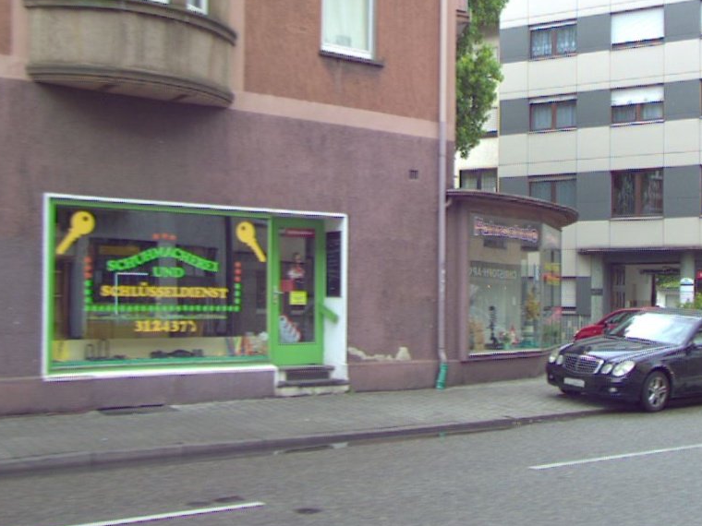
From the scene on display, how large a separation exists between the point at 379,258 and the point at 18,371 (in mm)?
5801

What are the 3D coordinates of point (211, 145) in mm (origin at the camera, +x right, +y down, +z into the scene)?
(-1942, -1574, 12704)

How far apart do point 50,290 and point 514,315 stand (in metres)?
10.5

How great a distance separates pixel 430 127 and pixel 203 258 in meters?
4.61

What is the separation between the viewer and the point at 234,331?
16.0 metres

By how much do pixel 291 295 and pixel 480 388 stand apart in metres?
3.38

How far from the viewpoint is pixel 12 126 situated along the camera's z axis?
36.6 ft

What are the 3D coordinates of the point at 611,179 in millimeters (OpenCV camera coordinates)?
(11694, -3582, 41021)

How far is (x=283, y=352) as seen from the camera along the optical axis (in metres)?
14.0

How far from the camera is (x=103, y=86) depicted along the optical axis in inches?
466

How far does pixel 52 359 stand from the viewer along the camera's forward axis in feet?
37.4

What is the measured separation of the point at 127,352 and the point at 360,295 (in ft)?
12.5

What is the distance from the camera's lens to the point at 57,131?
1150cm

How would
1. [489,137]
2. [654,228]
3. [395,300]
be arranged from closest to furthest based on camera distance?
[395,300] < [654,228] < [489,137]

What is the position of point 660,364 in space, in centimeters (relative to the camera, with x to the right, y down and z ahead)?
(471, 149, 1388)

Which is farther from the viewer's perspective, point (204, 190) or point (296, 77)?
point (296, 77)

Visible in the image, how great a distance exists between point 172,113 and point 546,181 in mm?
29025

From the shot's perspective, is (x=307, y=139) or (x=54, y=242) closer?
(x=54, y=242)

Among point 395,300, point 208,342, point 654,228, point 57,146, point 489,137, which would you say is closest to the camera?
point 57,146

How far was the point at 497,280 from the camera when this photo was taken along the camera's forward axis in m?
17.6

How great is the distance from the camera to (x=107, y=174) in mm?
11874

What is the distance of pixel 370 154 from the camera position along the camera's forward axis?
14341 mm

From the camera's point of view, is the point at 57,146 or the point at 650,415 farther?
the point at 650,415
